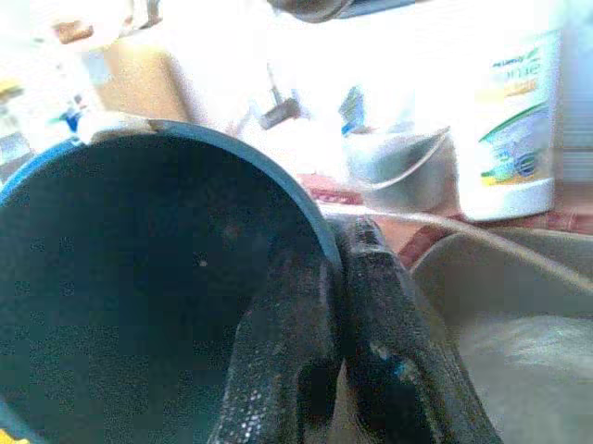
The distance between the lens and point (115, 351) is 11 cm.
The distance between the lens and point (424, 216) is 39 cm.
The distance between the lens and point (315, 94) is 54 cm.
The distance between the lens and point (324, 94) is 53 cm.
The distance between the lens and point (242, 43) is 58 cm.
